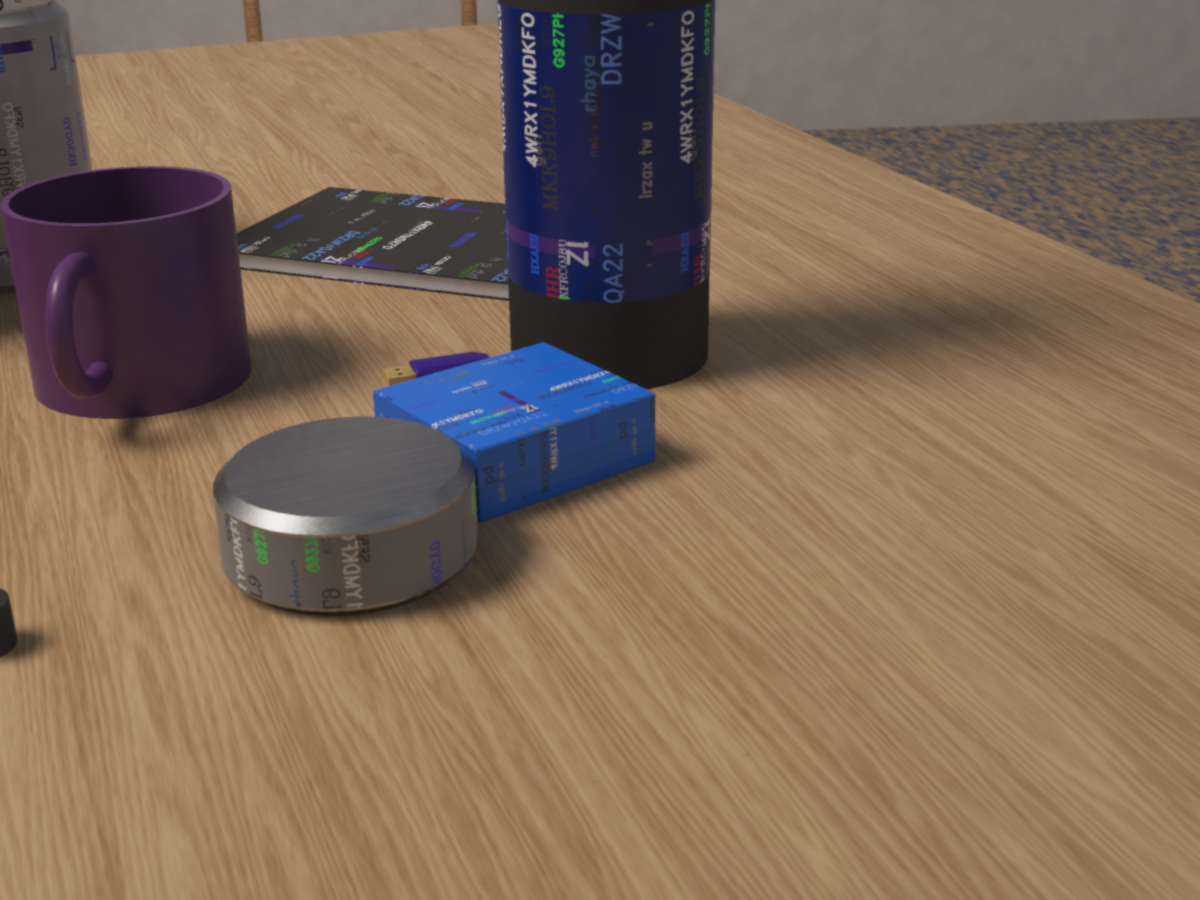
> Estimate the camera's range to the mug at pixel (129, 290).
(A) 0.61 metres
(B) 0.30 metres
(A)
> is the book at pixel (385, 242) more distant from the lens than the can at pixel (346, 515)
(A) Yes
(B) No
(A)
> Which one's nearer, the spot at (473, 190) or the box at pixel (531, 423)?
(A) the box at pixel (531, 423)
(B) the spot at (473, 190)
(A)
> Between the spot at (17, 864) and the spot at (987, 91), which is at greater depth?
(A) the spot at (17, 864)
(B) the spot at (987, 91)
(B)
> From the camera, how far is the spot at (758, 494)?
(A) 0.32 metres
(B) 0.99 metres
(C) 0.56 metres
(C)
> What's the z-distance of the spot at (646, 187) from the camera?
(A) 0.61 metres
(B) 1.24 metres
(A)
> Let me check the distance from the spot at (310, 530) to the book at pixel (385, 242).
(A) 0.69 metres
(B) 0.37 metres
(B)
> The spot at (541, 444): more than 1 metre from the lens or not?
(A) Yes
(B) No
(B)
